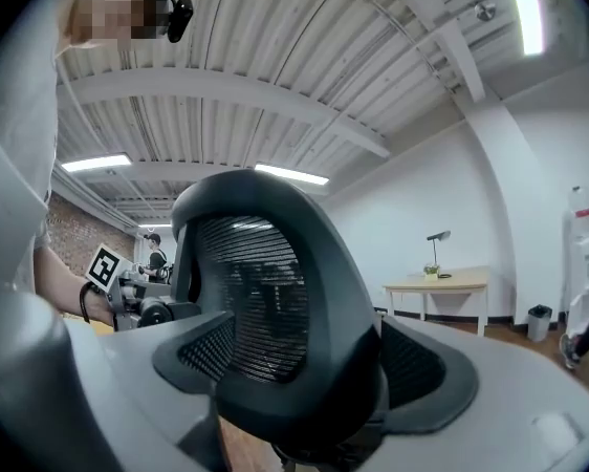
Does the spot at pixel (210, 140) fall at a range of less than 400 cm from the camera? (Y/N) Y
Camera distance of the spot at pixel (376, 227)? Measure in centimetres. 260
Guess how far the spot at pixel (171, 146) is from the lens. Measure in centimetres. 193
